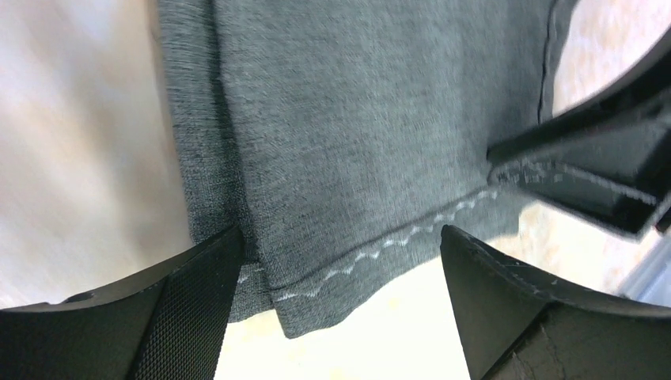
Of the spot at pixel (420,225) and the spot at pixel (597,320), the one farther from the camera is the spot at pixel (420,225).
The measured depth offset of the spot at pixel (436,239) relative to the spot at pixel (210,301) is 4.0 inches.
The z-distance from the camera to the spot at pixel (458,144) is 8.3 inches.
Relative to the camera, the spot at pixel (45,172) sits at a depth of 4.4 inches.
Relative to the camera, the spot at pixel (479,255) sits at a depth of 4.2 inches.
